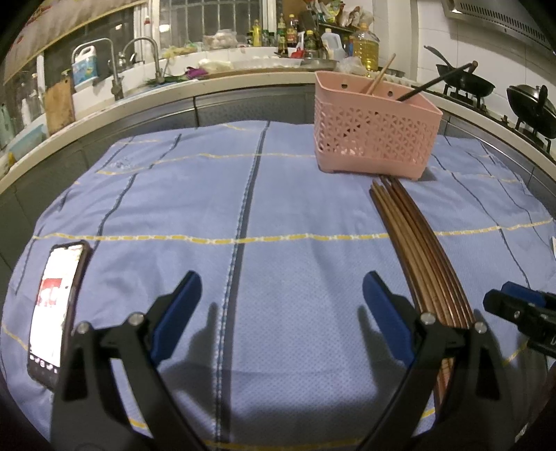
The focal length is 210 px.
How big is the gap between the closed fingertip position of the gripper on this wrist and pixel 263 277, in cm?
2.2

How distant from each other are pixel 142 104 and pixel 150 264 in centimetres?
52.3

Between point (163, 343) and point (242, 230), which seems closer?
point (163, 343)

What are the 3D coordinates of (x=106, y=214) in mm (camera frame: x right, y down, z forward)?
(-203, -6, 189)

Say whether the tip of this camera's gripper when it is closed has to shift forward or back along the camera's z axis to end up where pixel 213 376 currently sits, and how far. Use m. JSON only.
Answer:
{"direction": "back", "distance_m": 0.036}

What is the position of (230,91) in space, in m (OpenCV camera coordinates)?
(-0.151, -0.377, 0.539)

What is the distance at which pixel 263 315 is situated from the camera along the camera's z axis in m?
0.126

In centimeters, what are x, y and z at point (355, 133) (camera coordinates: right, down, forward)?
(8.4, -9.8, 22.0)

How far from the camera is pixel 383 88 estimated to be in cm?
25.1

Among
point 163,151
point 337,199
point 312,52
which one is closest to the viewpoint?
point 337,199

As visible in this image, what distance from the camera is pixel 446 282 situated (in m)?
0.135

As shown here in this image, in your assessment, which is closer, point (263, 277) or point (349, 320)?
point (349, 320)

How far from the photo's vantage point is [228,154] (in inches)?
11.42

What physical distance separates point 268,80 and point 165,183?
0.520m

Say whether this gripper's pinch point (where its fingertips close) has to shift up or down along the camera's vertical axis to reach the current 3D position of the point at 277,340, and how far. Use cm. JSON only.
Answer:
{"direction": "down", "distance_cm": 3.8}

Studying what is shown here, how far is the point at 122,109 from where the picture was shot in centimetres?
40.4

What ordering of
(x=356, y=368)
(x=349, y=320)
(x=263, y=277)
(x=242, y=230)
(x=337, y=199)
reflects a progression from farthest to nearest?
(x=337, y=199), (x=242, y=230), (x=263, y=277), (x=349, y=320), (x=356, y=368)

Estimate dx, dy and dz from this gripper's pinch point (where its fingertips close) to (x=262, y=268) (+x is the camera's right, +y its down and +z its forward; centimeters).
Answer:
(-1.3, 0.1, 2.3)

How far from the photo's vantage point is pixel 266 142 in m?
0.324

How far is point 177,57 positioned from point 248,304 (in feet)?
3.758

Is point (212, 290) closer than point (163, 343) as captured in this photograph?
No

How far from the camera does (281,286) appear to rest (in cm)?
14.2

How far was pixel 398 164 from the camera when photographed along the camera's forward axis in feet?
0.788

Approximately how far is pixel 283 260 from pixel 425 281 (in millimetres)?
117

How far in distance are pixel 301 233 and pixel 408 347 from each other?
0.129m

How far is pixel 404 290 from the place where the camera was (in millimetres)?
138

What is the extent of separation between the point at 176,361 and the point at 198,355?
0.015 m
